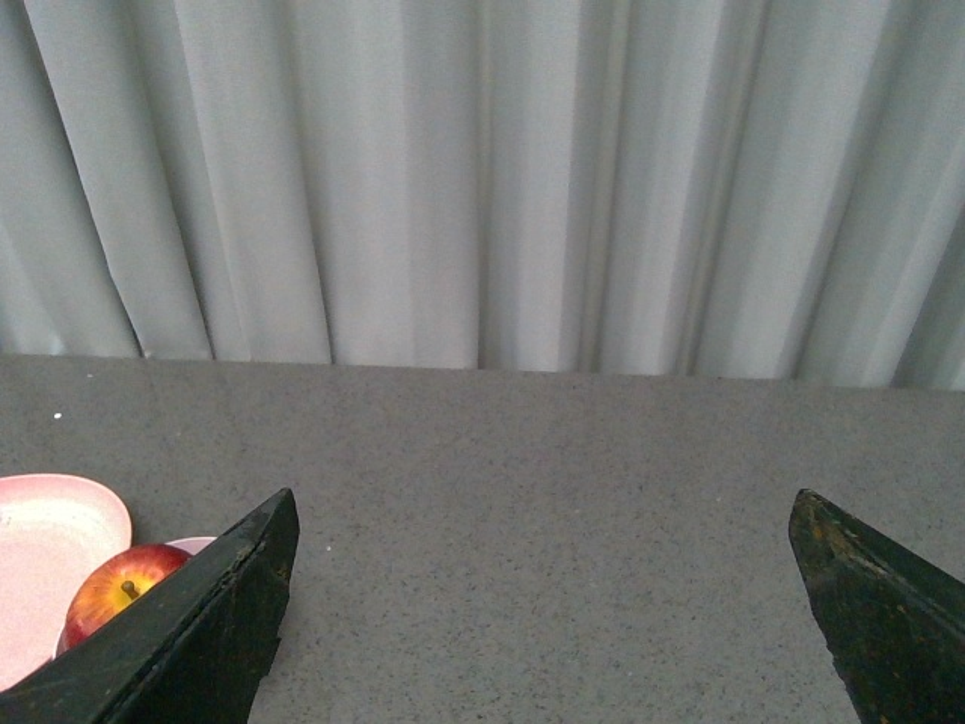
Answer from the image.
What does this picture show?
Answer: It shows a red and yellow apple beside pink dishes on a speckled grey surface, with a pale grey curtain behind and two dark gripper fingers in front.
How much higher or lower than the tool line is the apple at [112, 592], as seen by the wrist camera?
Answer: 19.6 centimeters down
Camera view: the apple at [112, 592] left or right of the gripper?
Answer: Left
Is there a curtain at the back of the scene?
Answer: Yes, a pale grey curtain hangs across the back.
In the direction the gripper is pointing, how far off is the apple at [112, 592]?
Answer: 14.2 centimeters
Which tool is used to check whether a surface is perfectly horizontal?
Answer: A spirit level.
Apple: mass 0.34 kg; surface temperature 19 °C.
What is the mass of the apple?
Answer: The apple's mass is 0.34 kg.
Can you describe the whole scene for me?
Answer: A dark grey speckled surface stretches back to a pleated, light grey curtain. At the lower left are pink dishes and a red and yellow apple, partly hidden by a dark gripper finger. A second dark finger reaches in from the right, and most of the surface between them is empty.
